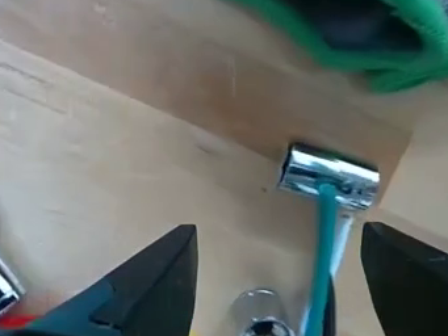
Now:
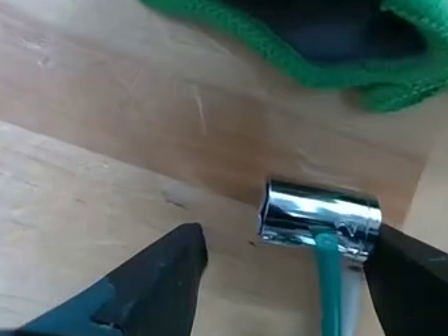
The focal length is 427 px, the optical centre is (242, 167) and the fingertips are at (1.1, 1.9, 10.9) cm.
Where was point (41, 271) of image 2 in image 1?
[93, 195]
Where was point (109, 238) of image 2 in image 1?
[149, 174]
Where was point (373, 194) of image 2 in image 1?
[374, 161]
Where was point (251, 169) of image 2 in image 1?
[269, 127]
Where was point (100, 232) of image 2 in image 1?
[142, 169]
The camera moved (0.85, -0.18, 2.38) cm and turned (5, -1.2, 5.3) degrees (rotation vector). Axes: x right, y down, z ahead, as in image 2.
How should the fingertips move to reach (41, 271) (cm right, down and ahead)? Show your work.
Same point in image 1: (93, 195)
Lens distortion: small
With the camera's turn undone = (93, 195) rotated by (-5, 1.2, -5.3) degrees = (106, 246)
Parallax in x = 106 - 41 = 65 px
Pixels from centre = 106 - 242 = -136 px
Depth = (focal length × move right - pixels from centre × move ahead) / parallax = (427 × 0.85 - (-136) × 2.38) / 65 = (362.95 - (-323.68)) / 65 = 686.63 / 65 = 10.6 cm
Right of the camera = (x - centre x) × depth / focal length = (41 - 242) × 10.6 / 427 = -5.0 cm
Down from the camera = (y - centre y) × depth / focal length = (271 - 167) × 10.6 / 427 = 2.6 cm
From the fingertips = (right, down, depth) - fingertips = (-5.0, 2.6, 10.6) - (1.1, 1.9, 10.9) = (-6.1, 0.7, -0.3) cm
Would closing now pinch that exact spot? no
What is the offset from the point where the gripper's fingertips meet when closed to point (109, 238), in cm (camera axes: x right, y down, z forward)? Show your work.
Same point in image 1: (149, 174)
Lens distortion: small
With the camera's turn undone = (149, 174) rotated by (-5, 1.2, -5.3) degrees = (161, 219)
Parallax in x = 161 - 109 = 52 px
Pixels from centre = 161 - 242 = -81 px
Depth = (focal length × move right - pixels from centre × move ahead) / parallax = (427 × 0.85 - (-81) × 2.38) / 52 = (362.95 - (-192.78)) / 52 = 555.73 / 52 = 10.7 cm
Right of the camera = (x - centre x) × depth / focal length = (109 - 242) × 10.7 / 427 = -3.3 cm
Down from the camera = (y - centre y) × depth / focal length = (238 - 167) × 10.7 / 427 = 1.8 cm
From the fingertips = (right, down, depth) - fingertips = (-3.3, 1.8, 10.7) - (1.1, 1.9, 10.9) = (-4.4, -0.1, -0.2) cm
Would closing now pinch that exact spot? maybe
